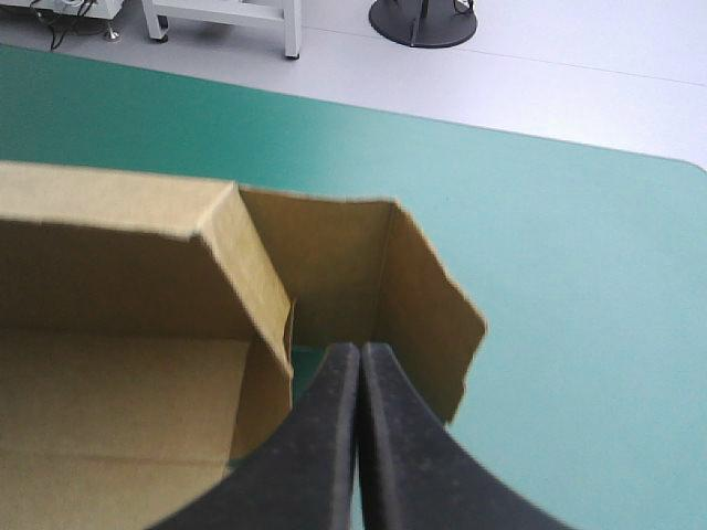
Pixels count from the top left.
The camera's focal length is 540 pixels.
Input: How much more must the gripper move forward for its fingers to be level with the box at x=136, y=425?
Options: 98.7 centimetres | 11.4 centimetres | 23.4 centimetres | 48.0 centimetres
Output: 23.4 centimetres
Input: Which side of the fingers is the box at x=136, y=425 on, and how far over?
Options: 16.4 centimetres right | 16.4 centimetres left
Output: 16.4 centimetres left
